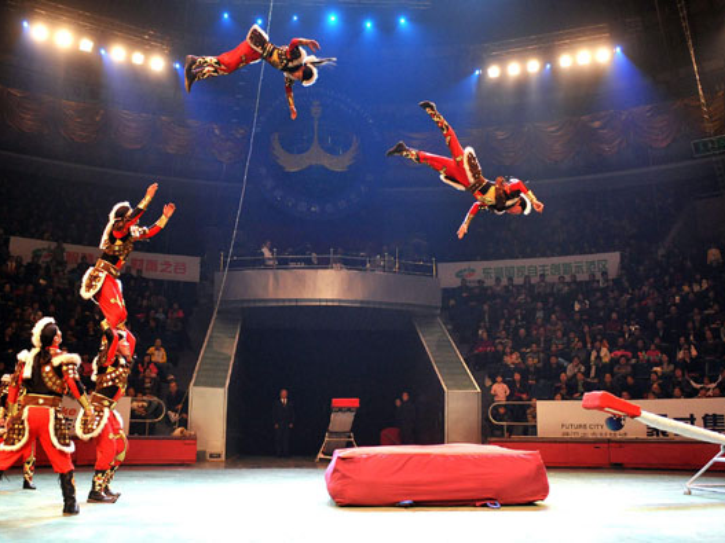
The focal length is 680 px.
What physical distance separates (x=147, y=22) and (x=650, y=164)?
1609 centimetres

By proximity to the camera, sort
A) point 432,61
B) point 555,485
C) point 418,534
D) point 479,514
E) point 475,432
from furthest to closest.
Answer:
point 432,61 > point 475,432 > point 555,485 > point 479,514 > point 418,534

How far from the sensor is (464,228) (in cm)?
746

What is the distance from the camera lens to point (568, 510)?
672 cm

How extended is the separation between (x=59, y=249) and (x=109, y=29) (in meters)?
7.15

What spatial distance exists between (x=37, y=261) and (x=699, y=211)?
61.3 feet

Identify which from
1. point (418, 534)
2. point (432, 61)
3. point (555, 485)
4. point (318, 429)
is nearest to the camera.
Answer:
point (418, 534)

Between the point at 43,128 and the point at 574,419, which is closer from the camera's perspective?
the point at 574,419

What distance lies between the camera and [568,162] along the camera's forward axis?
850 inches

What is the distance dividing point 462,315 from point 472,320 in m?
0.34

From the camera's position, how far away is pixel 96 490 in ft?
23.6

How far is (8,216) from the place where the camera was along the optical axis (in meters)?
19.3

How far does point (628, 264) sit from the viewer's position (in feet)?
60.9

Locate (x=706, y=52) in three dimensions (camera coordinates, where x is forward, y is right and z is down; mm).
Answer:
(19695, 10087, -6414)

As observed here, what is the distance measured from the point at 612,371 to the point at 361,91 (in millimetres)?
13144

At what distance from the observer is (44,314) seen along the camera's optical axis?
49.5 ft

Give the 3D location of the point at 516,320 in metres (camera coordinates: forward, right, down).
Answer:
(17.28, 3.94, 1.27)

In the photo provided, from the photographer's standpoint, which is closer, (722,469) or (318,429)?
(722,469)

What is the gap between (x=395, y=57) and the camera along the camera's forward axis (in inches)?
900

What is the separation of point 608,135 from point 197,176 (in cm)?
1262

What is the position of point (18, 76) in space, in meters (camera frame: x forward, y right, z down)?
(19.43, -9.73, -5.53)

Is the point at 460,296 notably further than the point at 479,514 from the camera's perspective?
Yes

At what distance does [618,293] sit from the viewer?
17.5m
